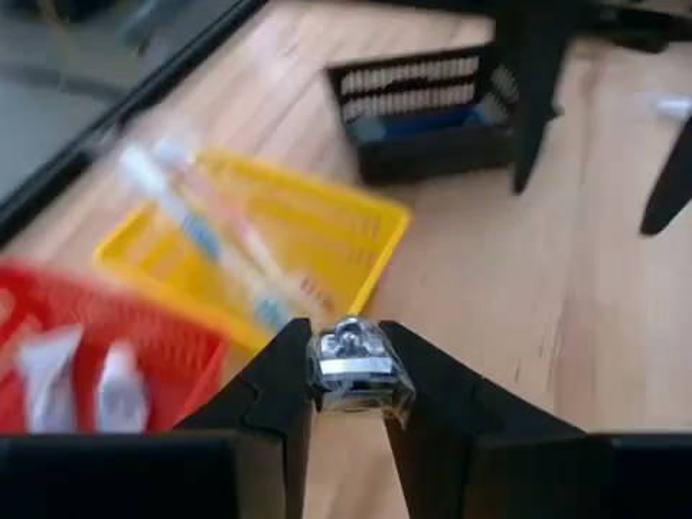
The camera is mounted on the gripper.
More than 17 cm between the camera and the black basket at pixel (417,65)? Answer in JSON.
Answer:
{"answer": true}
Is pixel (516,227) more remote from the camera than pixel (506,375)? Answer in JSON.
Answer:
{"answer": true}
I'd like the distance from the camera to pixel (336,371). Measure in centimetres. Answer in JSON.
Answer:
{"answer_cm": 8.3}
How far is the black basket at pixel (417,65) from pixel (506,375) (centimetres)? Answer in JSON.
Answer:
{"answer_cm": 26.8}
